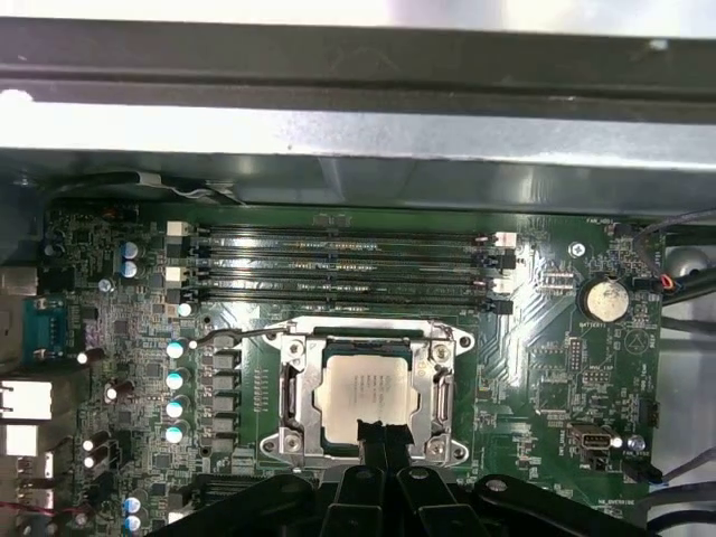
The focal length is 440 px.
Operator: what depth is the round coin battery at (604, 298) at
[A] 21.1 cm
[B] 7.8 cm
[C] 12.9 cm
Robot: A
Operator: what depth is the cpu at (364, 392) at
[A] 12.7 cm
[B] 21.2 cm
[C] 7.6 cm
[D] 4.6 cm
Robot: B
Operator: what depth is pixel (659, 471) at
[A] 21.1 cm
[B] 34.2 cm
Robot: A
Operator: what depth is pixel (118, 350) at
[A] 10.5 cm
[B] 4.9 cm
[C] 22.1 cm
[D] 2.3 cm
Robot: C
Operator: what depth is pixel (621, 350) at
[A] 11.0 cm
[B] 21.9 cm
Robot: B
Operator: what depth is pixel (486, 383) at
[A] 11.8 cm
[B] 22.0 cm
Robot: B
